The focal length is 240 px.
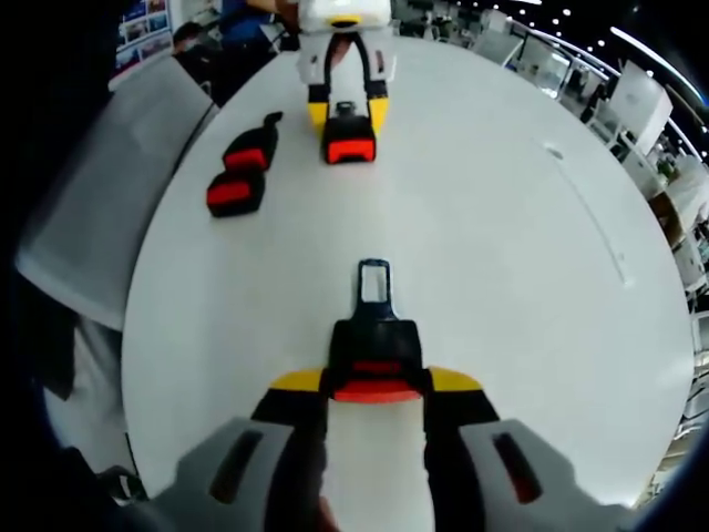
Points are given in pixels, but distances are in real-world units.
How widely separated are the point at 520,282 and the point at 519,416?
0.107 meters

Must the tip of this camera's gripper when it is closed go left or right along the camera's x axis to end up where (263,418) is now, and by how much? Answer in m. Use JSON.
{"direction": "left", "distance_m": 0.039}

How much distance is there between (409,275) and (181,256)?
0.655 feet

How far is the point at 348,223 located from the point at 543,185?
0.261m

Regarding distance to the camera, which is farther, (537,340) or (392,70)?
(392,70)

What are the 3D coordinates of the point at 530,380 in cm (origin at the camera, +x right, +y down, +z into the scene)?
(12.3, 8.3, 12.6)

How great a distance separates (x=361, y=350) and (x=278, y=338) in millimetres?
61

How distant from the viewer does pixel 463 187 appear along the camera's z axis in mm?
207

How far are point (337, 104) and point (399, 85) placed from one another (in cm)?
17.1

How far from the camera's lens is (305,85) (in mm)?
344

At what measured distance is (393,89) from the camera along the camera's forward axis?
0.330 meters

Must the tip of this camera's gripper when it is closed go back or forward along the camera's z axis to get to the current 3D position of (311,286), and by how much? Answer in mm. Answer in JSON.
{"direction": "forward", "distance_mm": 32}

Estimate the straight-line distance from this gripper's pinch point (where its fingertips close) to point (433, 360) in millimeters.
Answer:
42

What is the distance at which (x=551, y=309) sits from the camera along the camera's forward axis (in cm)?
15.1

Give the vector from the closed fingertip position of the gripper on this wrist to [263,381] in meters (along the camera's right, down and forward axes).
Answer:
(-0.068, 0.010, 0.001)

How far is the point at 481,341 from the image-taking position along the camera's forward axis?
0.141 meters

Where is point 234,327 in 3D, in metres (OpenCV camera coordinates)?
(-0.090, 0.041, 0.142)

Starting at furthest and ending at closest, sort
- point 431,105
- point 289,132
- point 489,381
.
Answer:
point 431,105 > point 289,132 > point 489,381

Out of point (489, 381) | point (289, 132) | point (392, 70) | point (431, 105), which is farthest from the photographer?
point (431, 105)

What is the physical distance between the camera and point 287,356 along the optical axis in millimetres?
135

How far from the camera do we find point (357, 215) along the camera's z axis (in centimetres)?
18.6

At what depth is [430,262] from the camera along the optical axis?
6.60 inches

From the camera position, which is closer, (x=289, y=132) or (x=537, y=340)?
(x=537, y=340)

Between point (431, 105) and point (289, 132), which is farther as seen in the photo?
point (431, 105)

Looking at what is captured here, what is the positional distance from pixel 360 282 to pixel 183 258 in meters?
0.162

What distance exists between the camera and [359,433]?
115 mm

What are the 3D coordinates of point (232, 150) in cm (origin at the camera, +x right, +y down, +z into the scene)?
(-13.1, -11.8, 18.5)
